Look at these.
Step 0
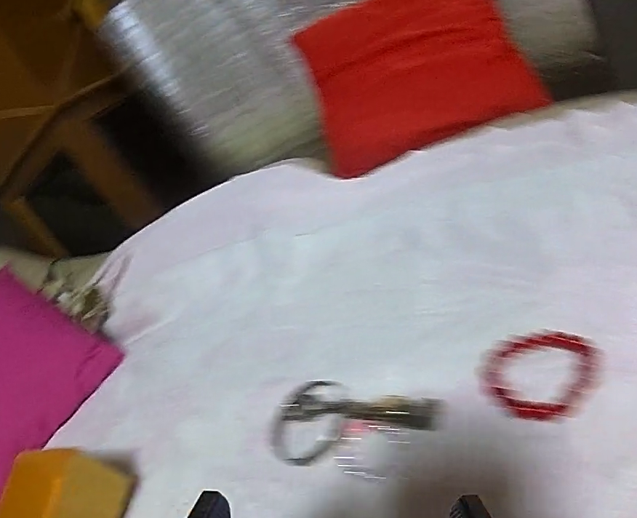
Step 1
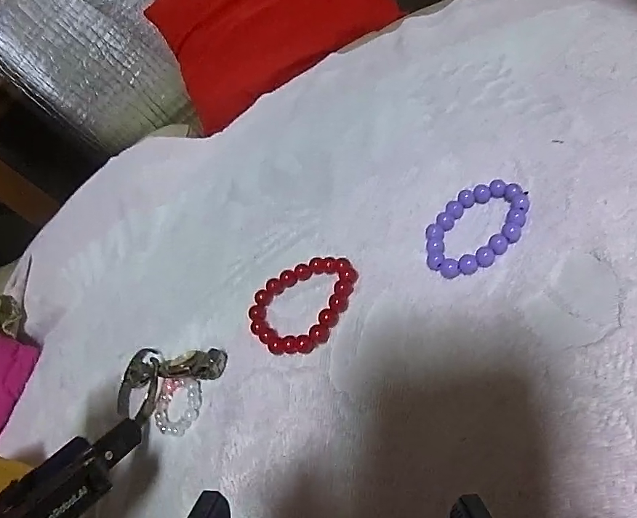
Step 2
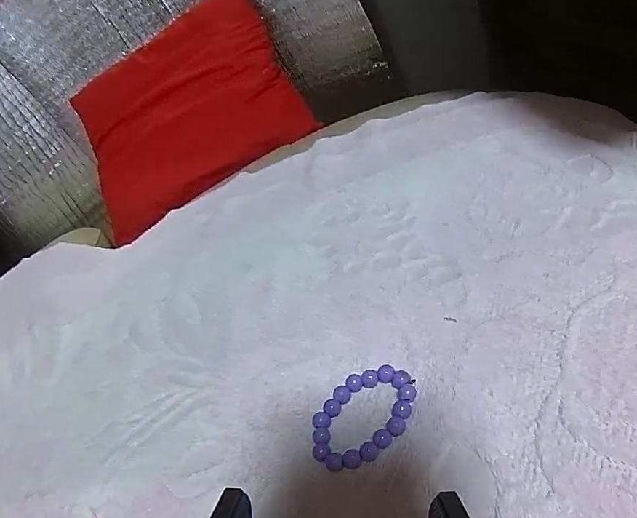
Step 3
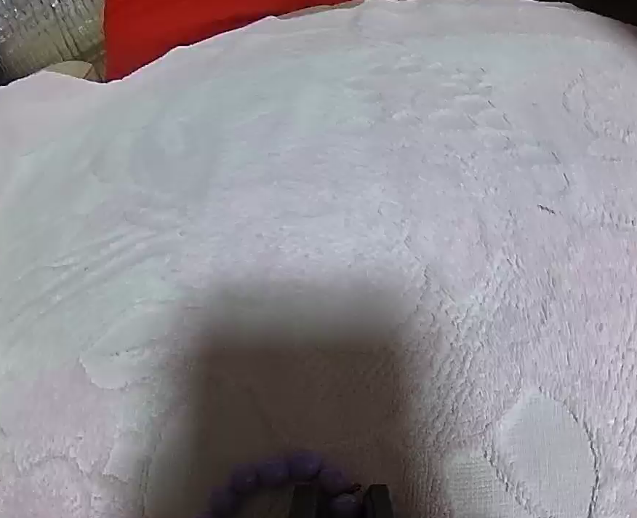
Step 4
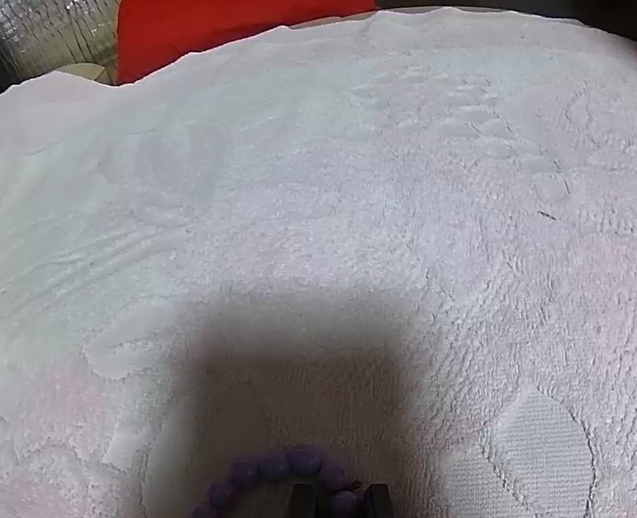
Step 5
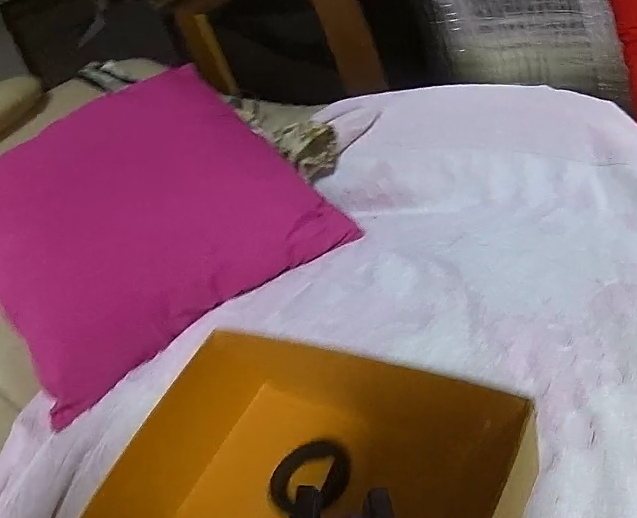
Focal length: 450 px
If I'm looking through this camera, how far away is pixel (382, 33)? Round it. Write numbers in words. Eighty-four centimetres.
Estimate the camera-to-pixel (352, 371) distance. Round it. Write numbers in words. Twenty-two centimetres.
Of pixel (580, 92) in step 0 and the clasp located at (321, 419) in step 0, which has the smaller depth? The clasp located at (321, 419) in step 0.
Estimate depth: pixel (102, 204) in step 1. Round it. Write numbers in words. Sixty-six centimetres.
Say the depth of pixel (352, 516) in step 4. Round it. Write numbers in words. Ten centimetres.
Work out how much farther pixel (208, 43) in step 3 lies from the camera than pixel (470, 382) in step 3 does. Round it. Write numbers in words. Thirty-two centimetres.
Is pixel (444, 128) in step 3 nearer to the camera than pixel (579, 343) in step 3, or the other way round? Pixel (579, 343) in step 3.
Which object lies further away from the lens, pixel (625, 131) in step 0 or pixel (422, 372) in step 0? Pixel (625, 131) in step 0.
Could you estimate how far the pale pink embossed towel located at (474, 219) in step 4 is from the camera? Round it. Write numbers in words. Seventeen centimetres.
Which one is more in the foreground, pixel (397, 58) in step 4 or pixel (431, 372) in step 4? Pixel (431, 372) in step 4.
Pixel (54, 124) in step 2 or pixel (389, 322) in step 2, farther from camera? Pixel (54, 124) in step 2.
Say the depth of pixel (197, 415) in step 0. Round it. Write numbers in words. Thirty-eight centimetres.
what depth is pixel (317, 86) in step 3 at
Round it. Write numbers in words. Twenty-eight centimetres.
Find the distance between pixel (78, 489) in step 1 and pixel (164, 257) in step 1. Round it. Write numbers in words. Twenty-eight centimetres.
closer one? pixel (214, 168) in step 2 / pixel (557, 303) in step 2 Pixel (557, 303) in step 2.
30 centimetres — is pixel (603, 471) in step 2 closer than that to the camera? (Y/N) Y.
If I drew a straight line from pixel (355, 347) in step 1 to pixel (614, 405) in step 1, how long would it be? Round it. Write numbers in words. Twelve centimetres.
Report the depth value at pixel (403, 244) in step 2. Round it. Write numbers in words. Thirty-one centimetres.
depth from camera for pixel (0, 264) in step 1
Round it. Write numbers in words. One hundred six centimetres.
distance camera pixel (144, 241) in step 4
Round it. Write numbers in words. Twenty-one centimetres.
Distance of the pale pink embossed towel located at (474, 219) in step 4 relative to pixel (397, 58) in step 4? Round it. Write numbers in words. Nineteen centimetres.
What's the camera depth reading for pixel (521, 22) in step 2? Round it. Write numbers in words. Seventy-four centimetres.
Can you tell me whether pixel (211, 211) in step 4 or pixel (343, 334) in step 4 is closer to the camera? Pixel (343, 334) in step 4.
